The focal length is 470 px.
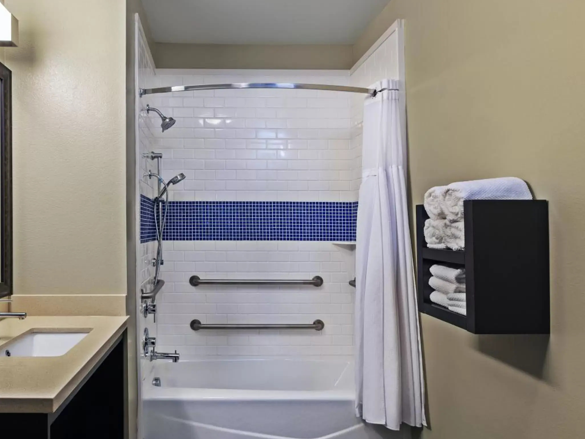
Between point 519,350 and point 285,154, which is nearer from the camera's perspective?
point 519,350

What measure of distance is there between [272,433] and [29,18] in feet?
7.97

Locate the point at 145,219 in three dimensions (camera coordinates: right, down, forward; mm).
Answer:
(-855, 1, 2677)

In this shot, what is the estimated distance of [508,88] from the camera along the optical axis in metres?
1.76

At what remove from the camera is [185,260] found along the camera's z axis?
3369 mm

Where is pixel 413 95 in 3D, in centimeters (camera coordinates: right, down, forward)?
(62, -65, 253)

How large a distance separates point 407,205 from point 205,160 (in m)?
1.51

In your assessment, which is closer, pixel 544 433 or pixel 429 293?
pixel 544 433

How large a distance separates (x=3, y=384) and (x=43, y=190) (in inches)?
43.8

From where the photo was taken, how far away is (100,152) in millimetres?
2119

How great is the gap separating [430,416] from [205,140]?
2243 mm

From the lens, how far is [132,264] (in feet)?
7.34

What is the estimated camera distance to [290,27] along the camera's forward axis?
3.19m

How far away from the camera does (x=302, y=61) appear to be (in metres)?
3.53

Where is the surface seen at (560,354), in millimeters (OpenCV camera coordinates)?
(804, 409, 1520)

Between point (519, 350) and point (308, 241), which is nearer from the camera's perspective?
point (519, 350)

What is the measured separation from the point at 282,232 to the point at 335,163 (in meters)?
0.64

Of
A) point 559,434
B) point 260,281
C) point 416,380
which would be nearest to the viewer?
point 559,434

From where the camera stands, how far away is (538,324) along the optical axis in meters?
1.56

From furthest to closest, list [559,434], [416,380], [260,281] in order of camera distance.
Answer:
[260,281] → [416,380] → [559,434]

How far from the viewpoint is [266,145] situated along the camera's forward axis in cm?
346

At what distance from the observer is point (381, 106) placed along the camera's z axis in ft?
8.55

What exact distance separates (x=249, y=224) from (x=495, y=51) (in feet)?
6.71
